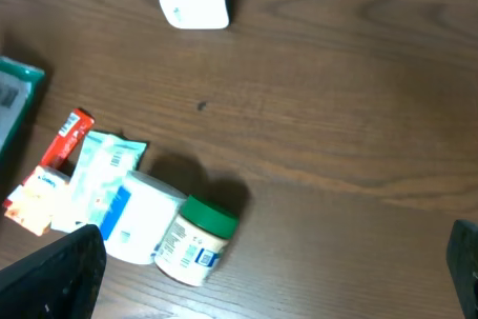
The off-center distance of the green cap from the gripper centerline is 68 mm left.
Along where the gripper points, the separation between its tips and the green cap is 225 mm.
